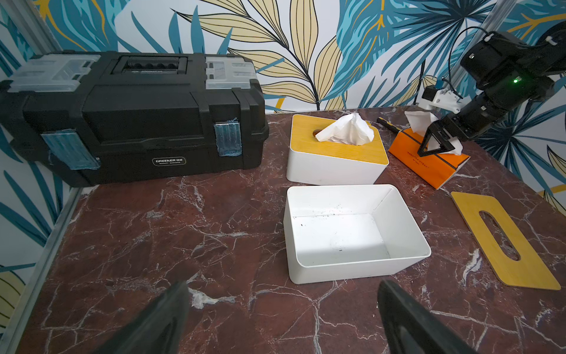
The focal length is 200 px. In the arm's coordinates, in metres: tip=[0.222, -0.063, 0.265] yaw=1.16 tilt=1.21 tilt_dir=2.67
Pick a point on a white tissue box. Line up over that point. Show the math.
White tissue box: at (352, 231)
Where the gripper would land: (256, 341)
Offset right in the image: about 0.184 m
Offset up in the image: about 0.169 m
Image right, in the arm's axes = (cos(yaw), sin(yaw)) = (cos(1.16), sin(1.16)) = (0.399, 0.917)
Image up, in the arm's axes = (-sin(yaw), cos(yaw)) = (-0.917, 0.399)
Move = offset right * image right + offset up * image up = 0.184 * (0.399, 0.917) + 0.169 * (-0.917, 0.399) = (-0.082, 0.236) m
Goal = tip + move = (0.222, -0.063) + (-0.082, 0.236) = (0.140, 0.173) m
Distance to move = sqrt((-0.082)^2 + 0.236^2) = 0.250 m
Lined up already (within 0.02 m)? 0.250 >= 0.02, so no
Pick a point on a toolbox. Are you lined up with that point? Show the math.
Toolbox: at (115, 117)
Where the gripper would land: (256, 341)
Offset right in the image: about -0.252 m
Offset up in the image: about 0.251 m
Image right, in the arm's axes = (cos(yaw), sin(yaw)) = (cos(1.16), sin(1.16)) = (0.399, 0.917)
Image up, in the arm's axes = (-sin(yaw), cos(yaw)) = (-0.917, 0.399)
Move = offset right * image right + offset up * image up = -0.252 * (0.399, 0.917) + 0.251 * (-0.917, 0.399) = (-0.331, -0.131) m
Goal = tip + move = (0.222, -0.063) + (-0.331, -0.131) = (-0.109, -0.194) m
Distance to move = sqrt((-0.331)^2 + (-0.131)^2) = 0.356 m
Lined up (within 0.02 m)? 0.356 >= 0.02, so no
